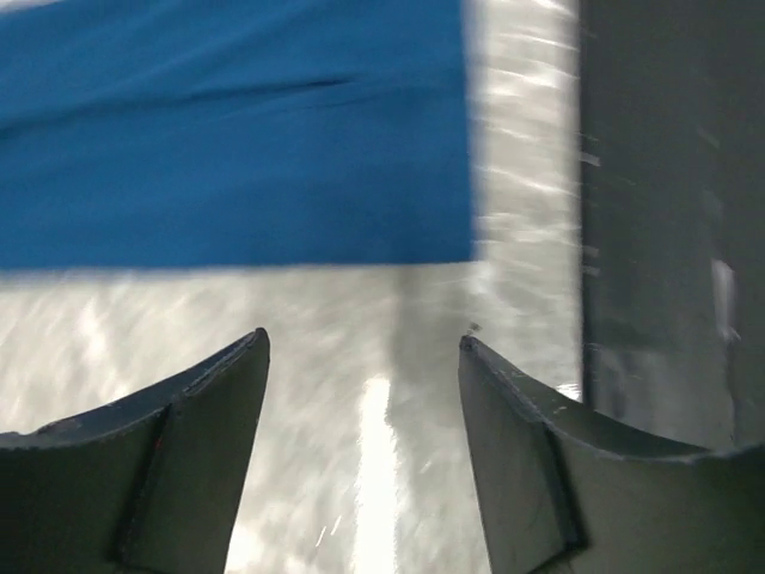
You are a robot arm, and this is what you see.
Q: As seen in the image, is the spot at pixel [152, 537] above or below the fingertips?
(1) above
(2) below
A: 2
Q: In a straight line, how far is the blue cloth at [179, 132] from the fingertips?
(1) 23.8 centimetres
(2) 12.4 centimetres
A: 1
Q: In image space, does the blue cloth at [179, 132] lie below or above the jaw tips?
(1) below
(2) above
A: 2
